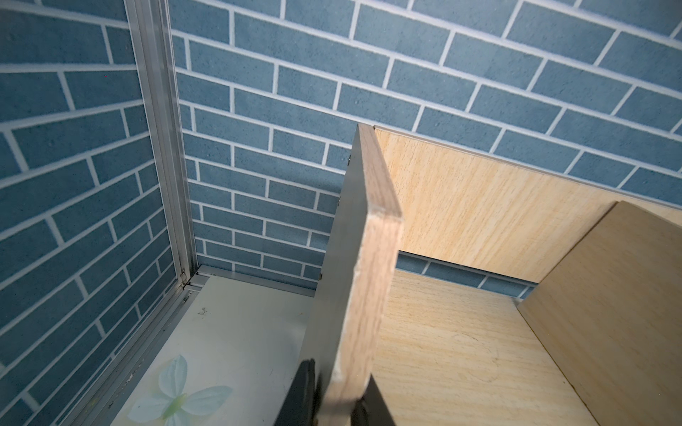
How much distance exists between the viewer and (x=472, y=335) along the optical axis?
0.195 m

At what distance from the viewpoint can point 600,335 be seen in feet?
0.543

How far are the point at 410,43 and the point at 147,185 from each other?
1.447 feet

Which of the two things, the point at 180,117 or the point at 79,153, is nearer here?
the point at 79,153

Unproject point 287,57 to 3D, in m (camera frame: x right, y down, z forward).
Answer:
(-0.066, -0.218, 0.332)

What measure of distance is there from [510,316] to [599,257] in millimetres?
80

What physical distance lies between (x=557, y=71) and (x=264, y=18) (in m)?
0.388

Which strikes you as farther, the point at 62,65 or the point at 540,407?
the point at 62,65

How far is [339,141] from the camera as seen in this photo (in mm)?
384

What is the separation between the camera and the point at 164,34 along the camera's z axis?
0.323 meters

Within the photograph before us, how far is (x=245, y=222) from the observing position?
0.479 metres

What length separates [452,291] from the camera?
23.1 centimetres

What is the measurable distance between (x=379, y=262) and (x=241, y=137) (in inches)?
15.64

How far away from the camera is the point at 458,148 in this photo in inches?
14.67

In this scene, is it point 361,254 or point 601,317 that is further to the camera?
point 601,317

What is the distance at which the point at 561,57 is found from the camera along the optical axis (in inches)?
11.97

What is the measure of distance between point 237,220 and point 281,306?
0.601 ft

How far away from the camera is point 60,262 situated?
0.909ft

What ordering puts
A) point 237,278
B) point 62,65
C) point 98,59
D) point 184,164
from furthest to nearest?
1. point 237,278
2. point 184,164
3. point 98,59
4. point 62,65

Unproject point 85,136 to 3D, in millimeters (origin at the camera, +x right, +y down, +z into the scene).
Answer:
(-289, -97, 277)

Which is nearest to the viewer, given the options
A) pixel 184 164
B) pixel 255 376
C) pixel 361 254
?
pixel 361 254

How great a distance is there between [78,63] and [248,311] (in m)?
0.390

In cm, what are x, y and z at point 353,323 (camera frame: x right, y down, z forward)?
(0.5, 2.5, 6.5)
